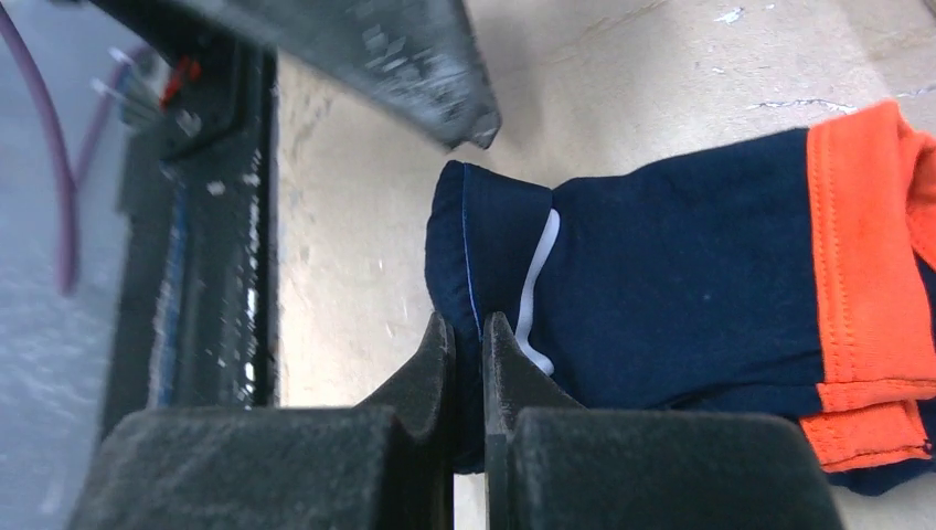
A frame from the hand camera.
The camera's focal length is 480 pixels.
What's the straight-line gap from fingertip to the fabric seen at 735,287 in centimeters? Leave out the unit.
7.6
